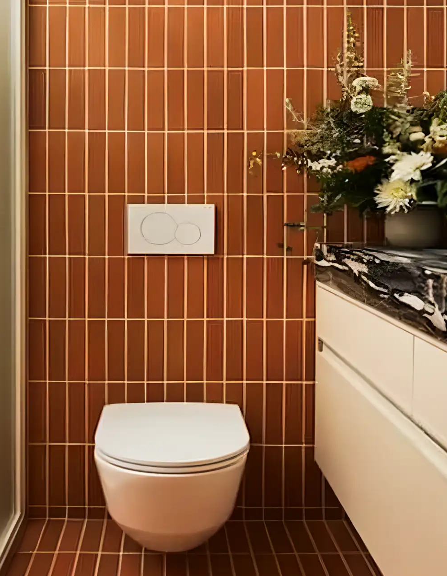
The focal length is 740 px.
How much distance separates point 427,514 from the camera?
136 centimetres

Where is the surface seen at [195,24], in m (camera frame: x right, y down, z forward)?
(-0.08, -0.82, 2.20)

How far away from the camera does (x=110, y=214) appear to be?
2262 mm

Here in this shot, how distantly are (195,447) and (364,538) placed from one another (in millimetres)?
437

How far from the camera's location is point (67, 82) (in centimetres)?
220

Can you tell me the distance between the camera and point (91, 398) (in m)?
2.34

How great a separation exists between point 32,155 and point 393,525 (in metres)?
1.44

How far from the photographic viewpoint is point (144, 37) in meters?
2.19

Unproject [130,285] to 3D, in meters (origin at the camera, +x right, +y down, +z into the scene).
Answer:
(-0.29, -0.01, 2.29)

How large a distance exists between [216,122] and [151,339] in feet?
2.31

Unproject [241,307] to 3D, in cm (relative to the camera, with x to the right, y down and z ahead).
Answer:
(5, 5, 233)

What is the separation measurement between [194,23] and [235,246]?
71 cm

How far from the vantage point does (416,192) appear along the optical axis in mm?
1950

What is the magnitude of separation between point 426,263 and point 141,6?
1.22 m

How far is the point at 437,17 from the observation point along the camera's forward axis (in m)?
2.26

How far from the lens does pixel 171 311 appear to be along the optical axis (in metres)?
2.31

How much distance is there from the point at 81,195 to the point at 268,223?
23.2 inches

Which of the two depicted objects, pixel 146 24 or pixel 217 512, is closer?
pixel 217 512

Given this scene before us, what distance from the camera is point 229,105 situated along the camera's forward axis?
2.24 m

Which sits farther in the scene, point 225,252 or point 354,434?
point 225,252

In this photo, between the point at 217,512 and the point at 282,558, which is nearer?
the point at 217,512
